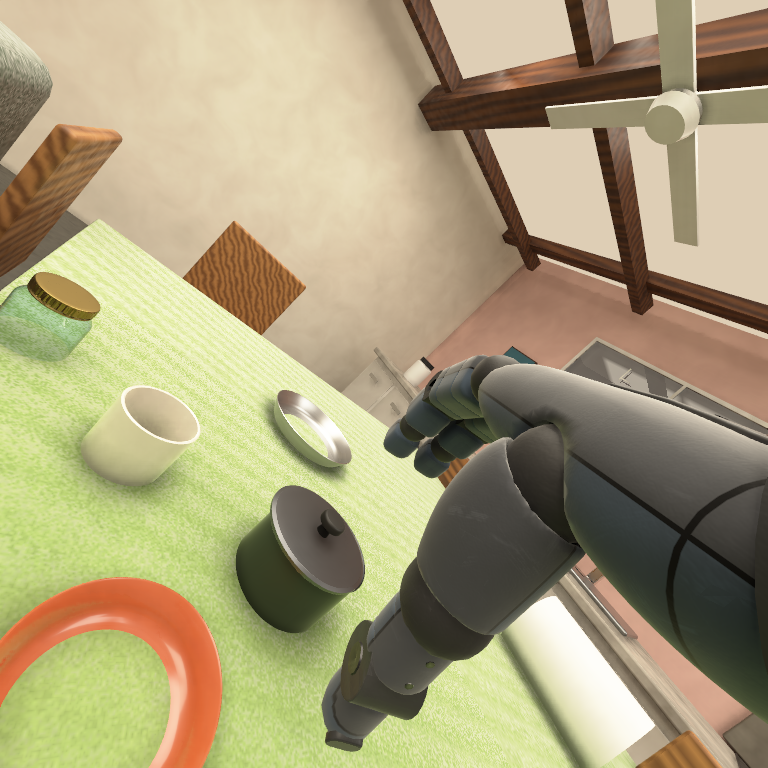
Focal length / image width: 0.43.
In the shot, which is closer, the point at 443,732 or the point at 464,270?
the point at 443,732

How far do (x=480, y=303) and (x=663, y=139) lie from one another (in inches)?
127.48

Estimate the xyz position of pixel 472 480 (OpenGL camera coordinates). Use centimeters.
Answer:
(1.8, -2.0, -7.3)

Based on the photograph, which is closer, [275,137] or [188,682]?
[188,682]

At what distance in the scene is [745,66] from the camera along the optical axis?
1.324 meters

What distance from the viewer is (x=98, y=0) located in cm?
227.9

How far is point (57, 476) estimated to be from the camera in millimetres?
370

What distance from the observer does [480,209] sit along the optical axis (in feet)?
13.420

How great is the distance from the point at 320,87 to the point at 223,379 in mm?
3256

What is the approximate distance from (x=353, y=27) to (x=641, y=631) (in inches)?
194.44

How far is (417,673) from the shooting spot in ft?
0.266

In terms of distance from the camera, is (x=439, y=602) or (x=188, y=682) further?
(x=188, y=682)

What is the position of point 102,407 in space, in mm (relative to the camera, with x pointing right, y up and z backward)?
(-385, -32, -484)

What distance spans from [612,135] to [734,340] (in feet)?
6.669

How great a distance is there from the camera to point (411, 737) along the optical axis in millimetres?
470

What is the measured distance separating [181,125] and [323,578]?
3556 mm

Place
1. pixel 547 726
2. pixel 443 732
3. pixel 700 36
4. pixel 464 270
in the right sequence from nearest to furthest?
1. pixel 443 732
2. pixel 547 726
3. pixel 700 36
4. pixel 464 270

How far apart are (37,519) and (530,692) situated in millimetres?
1032

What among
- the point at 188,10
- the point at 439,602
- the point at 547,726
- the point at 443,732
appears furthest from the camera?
the point at 188,10

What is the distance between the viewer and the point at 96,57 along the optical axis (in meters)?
2.400

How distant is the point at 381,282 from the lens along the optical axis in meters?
4.094

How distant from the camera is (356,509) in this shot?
0.847 meters

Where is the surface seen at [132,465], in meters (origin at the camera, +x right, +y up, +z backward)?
(-0.292, -0.095, -0.410)
